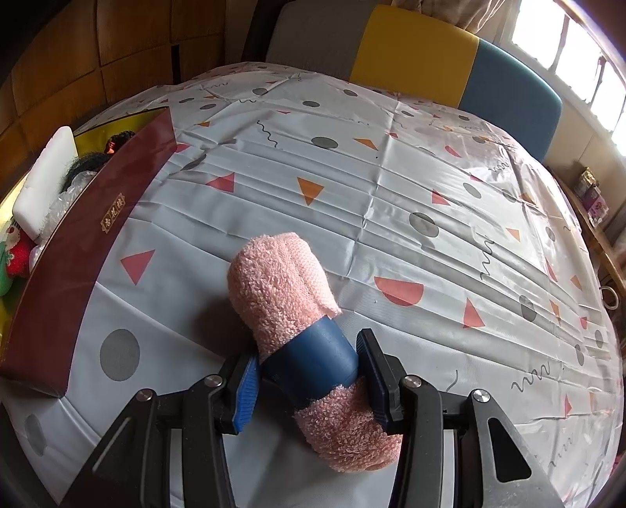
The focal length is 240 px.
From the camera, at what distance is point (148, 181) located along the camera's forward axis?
6.83 inches

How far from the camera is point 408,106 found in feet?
1.53

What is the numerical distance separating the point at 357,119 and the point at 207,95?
11.35 inches

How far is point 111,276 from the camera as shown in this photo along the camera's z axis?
123mm

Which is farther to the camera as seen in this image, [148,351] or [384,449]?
[148,351]

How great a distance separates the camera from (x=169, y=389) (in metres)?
0.10

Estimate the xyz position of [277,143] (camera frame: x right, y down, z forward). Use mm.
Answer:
(-37, -140, 232)

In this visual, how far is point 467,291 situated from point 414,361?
0.08 meters

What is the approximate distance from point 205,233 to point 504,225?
32.4 centimetres

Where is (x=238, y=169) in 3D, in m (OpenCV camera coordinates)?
(-0.066, -0.094, 0.198)

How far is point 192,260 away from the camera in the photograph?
141 mm

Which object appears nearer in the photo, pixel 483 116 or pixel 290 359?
pixel 290 359

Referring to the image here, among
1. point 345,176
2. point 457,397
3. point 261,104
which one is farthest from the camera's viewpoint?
point 261,104

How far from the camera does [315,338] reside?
0.10 m

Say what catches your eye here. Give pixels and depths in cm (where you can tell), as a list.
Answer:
- blue band [313, 364]
- rolled pink towel [274, 289]: 10.1 cm
- patterned tablecloth [391, 176]: 22.9 cm

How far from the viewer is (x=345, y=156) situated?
23.5 cm

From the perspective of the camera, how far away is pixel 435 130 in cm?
37.0

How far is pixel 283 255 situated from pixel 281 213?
7.6 centimetres
